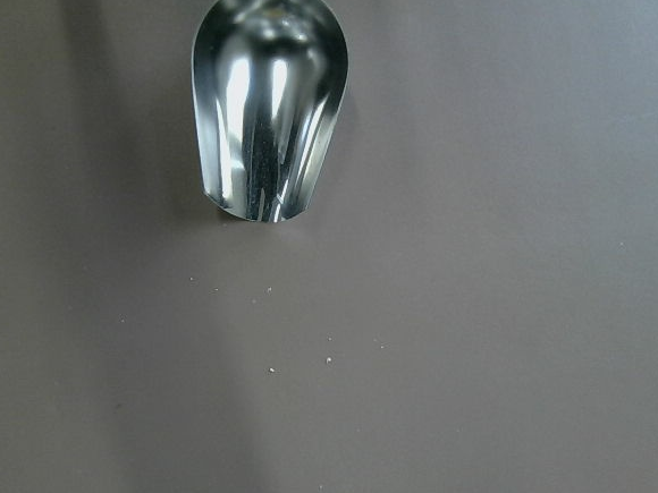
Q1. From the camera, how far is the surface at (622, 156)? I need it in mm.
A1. 365 mm.

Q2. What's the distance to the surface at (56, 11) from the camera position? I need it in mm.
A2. 358 mm.

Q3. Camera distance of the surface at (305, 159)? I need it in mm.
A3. 343 mm.

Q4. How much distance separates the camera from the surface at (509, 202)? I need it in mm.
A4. 364 mm.

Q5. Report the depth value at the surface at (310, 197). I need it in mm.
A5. 347 mm.

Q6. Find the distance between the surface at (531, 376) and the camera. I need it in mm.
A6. 364 mm.

